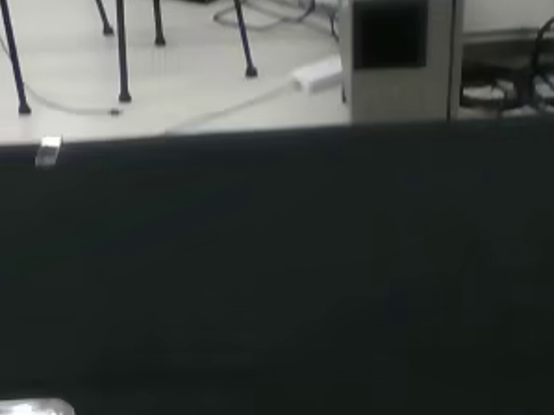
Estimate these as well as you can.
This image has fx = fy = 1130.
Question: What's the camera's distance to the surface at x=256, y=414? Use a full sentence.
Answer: The photo places the surface at x=256, y=414 at a depth of 67.8 cm.

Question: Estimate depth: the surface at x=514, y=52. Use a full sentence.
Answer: The surface at x=514, y=52 is at a depth of 267.4 cm.

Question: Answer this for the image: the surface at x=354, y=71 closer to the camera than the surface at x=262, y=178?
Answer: nope

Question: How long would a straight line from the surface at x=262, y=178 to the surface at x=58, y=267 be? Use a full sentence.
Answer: The distance of the surface at x=262, y=178 from the surface at x=58, y=267 is about 19.2 cm.

